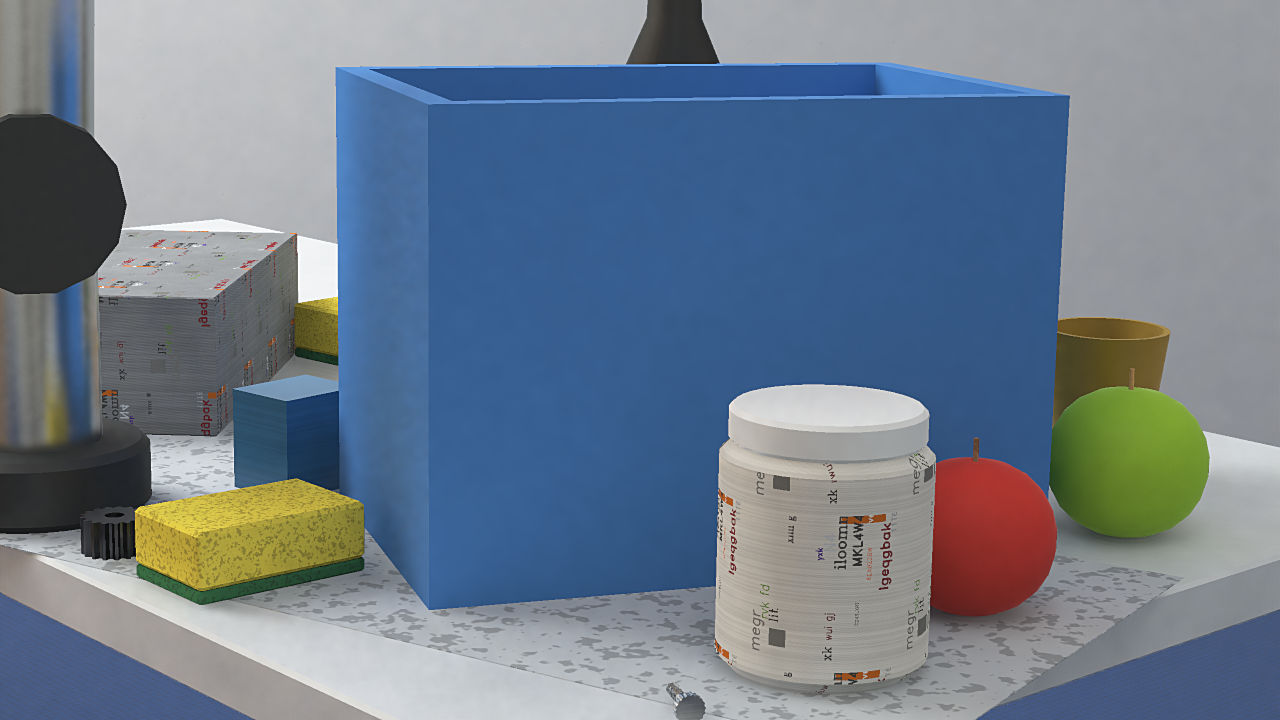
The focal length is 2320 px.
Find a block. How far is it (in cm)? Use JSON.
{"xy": [287, 432], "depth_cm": 117.4}
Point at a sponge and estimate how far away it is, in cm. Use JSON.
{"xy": [249, 540], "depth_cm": 102.0}
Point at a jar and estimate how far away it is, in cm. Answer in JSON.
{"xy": [825, 538], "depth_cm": 89.3}
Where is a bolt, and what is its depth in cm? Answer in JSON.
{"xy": [686, 703], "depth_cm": 87.3}
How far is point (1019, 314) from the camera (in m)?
1.07
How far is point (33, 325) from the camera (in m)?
1.12
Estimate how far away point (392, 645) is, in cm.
96.3
